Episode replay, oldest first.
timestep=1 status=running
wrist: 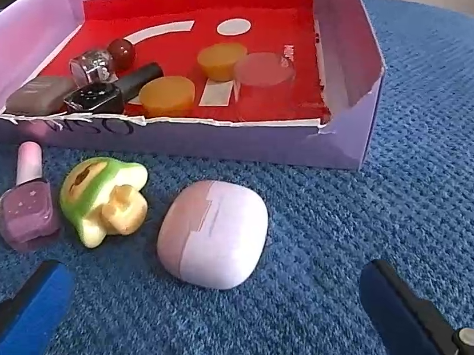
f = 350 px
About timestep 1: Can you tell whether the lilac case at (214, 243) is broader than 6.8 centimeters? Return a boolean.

false

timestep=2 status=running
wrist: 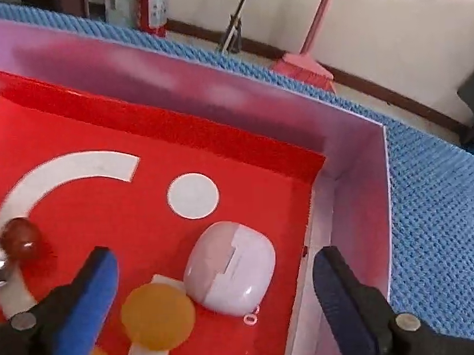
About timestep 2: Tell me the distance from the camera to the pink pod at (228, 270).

It's 18 centimeters away.

